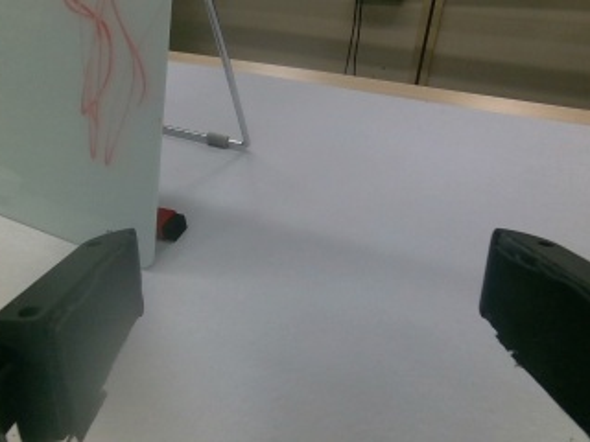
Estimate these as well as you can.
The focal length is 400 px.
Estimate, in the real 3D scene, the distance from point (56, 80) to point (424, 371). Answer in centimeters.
About 23.0 centimeters.

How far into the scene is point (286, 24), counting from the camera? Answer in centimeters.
About 152.9 centimeters.

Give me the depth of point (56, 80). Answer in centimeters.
About 20.5 centimeters.

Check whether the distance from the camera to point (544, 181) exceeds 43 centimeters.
No.

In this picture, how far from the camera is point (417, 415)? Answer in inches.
About 6.1 inches.

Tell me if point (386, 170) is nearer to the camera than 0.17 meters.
No.

